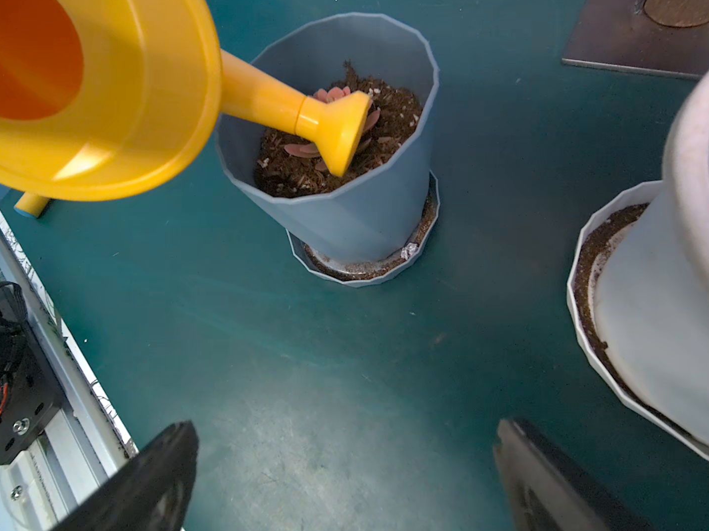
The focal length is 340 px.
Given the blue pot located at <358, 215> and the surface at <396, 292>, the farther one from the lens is the surface at <396, 292>.
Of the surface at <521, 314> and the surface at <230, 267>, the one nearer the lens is the surface at <521, 314>.
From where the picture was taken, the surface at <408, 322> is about 26.7 cm away.
